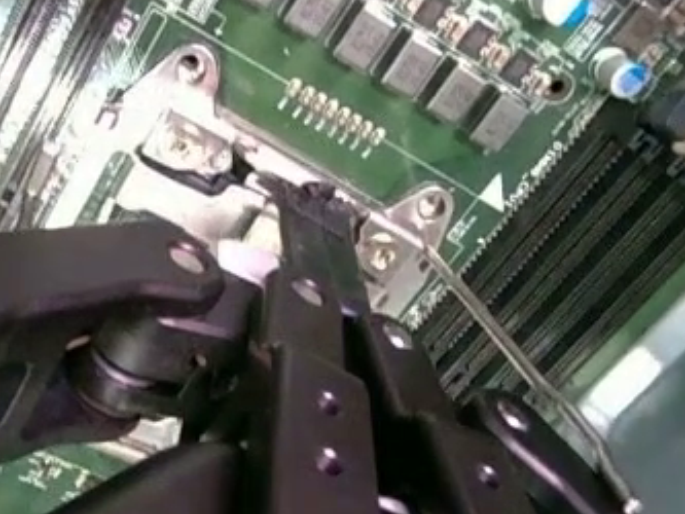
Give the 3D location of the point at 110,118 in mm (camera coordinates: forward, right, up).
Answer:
(150, -44, 26)

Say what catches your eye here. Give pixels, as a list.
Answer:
- thin locking lever [517, 369]

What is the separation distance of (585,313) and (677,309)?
22 mm

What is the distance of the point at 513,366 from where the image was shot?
19.1 centimetres

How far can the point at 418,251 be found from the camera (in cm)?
17.1

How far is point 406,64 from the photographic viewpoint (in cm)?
14.8

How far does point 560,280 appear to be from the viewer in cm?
18.2

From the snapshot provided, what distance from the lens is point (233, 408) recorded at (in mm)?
104

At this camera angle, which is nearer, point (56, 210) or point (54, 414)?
point (54, 414)

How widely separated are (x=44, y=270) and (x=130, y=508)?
0.03 meters

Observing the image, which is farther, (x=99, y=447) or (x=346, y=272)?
(x=99, y=447)

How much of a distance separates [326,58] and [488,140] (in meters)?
0.03

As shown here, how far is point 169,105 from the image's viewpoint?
0.15 m

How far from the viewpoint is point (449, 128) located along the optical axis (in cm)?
16.3

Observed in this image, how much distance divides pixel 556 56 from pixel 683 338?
0.07 m

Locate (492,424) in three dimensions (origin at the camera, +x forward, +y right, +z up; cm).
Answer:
(12.0, 2.1, -2.4)

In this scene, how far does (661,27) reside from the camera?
0.16 metres

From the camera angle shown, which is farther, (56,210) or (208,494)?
(56,210)
